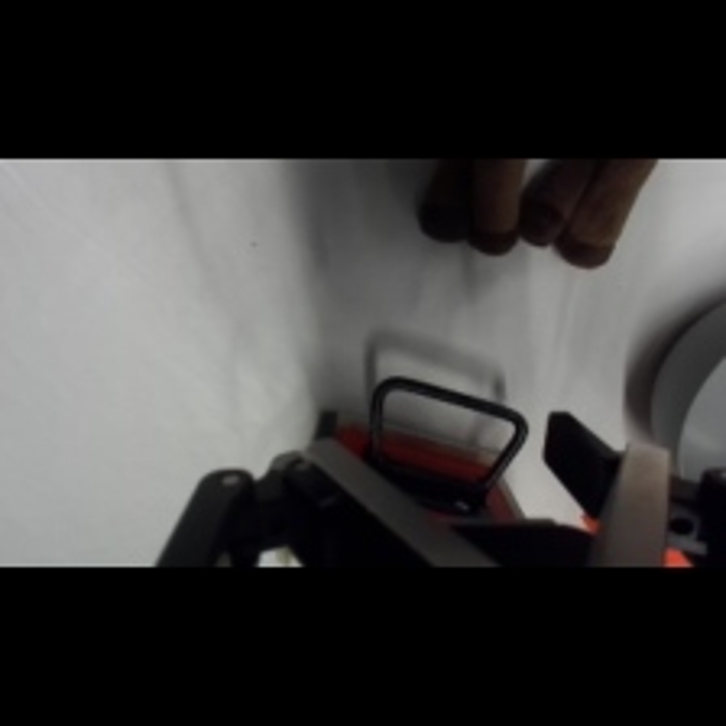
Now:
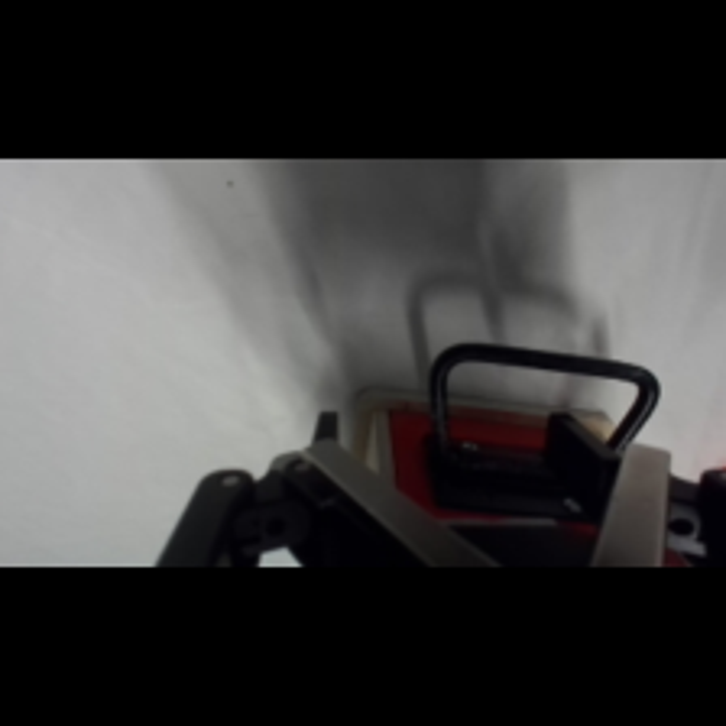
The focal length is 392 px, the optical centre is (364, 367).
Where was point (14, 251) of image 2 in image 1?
[75, 263]
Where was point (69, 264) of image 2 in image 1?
[115, 279]
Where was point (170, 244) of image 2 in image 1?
[197, 278]
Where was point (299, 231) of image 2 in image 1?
[295, 285]
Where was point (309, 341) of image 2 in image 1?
[287, 365]
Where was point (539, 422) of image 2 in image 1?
[453, 452]
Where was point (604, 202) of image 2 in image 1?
[504, 300]
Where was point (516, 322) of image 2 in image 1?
[442, 373]
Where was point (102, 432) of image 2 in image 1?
[97, 417]
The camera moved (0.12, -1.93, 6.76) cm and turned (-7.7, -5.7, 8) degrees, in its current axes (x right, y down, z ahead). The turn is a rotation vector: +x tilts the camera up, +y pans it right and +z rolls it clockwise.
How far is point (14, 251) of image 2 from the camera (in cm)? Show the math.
Same point in image 1: (75, 263)
Lens distortion: small
Without the rotation = (75, 263) rotated by (7.7, 5.7, -8) degrees = (107, 252)
Disparity in x = 107 - 14 = 93 px
Pixels from centre = 107 - 364 = -257 px
Depth = (focal length * move right - pixels from centre * move ahead) / disparity = (392 * 0.12 - (-257) * 6.76) / 93 = (47.04 - (-1737.32)) / 93 = 1784.36 / 93 = 19.2 cm
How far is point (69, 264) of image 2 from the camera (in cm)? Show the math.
Same point in image 1: (115, 279)
Lens distortion: small
Without the rotation = (115, 279) rotated by (7.7, 5.7, -8) degrees = (147, 261)
Disparity in x = 147 - 69 = 78 px
Pixels from centre = 147 - 364 = -217 px
Depth = (focal length * move right - pixels from centre * move ahead) / disparity = (392 * 0.12 - (-217) * 6.76) / 78 = (47.04 - (-1466.92)) / 78 = 1513.96 / 78 = 19.4 cm
